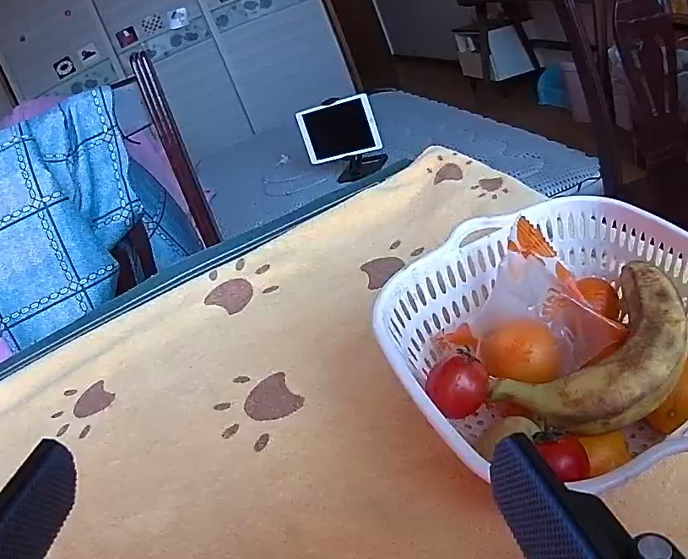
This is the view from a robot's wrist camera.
Input: Depth of the surface at column 19, row 166 from the viewer?
A. 62 cm
B. 31 cm
Output: A.
Input: the camera and the surface at column 426, row 156 less than 100 cm apart?
A. Yes
B. No
Output: A.
Input: Which one is more distant from the lens: the surface at column 247, row 338 or the surface at column 426, row 267?
A. the surface at column 426, row 267
B. the surface at column 247, row 338
Output: B.
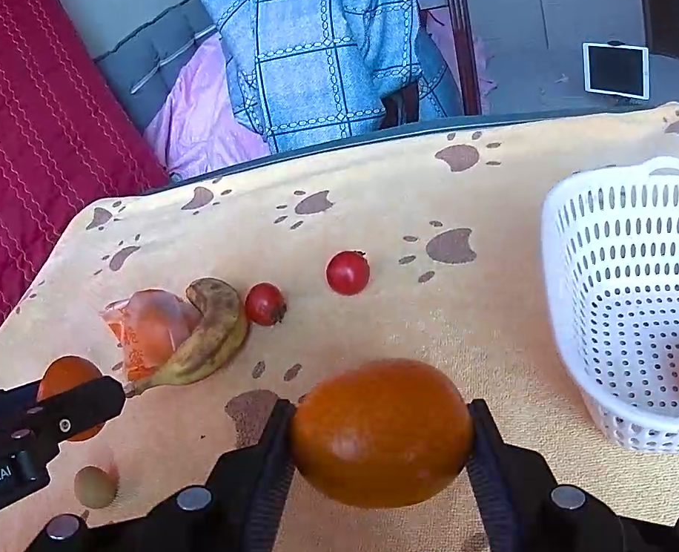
Input: Depth of the surface at column 569, row 220 from the viewer?
A. 22 cm
B. 12 cm
Output: A.
Input: the camera and the surface at column 399, row 136 less than 100 cm apart?
A. No
B. Yes
Output: B.
Input: Which one is more distant from the lens: the surface at column 342, row 513 or the surface at column 20, row 361?
A. the surface at column 342, row 513
B. the surface at column 20, row 361
Output: B.
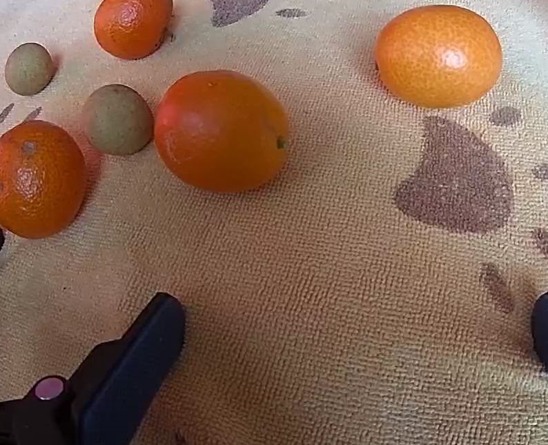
Input: Depth of the surface at column 223, row 277 from the viewer?
A. 18 cm
B. 25 cm
C. 35 cm
D. 12 cm
Output: D.
Input: the camera and the surface at column 142, row 206 less than 30 cm apart?
A. No
B. Yes
Output: B.
Input: Which one is more distant from the lens: the surface at column 27, row 229 or the surface at column 307, row 112?
A. the surface at column 307, row 112
B. the surface at column 27, row 229
Output: A.
